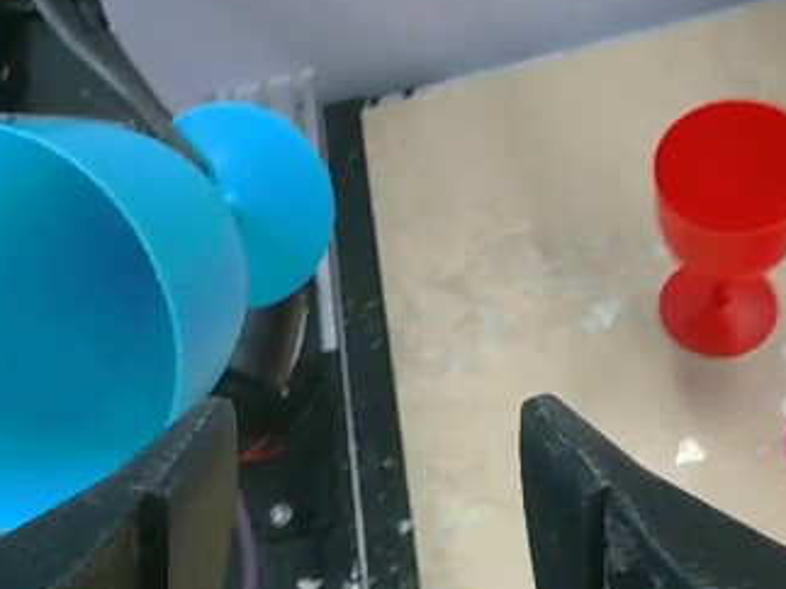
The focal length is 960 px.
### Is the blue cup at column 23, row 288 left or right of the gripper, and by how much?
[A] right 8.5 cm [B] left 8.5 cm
B

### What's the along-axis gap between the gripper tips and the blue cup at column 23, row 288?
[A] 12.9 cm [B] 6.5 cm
B

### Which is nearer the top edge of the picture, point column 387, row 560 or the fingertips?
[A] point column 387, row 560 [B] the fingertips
B

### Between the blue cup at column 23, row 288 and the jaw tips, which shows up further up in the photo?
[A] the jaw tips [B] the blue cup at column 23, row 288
B

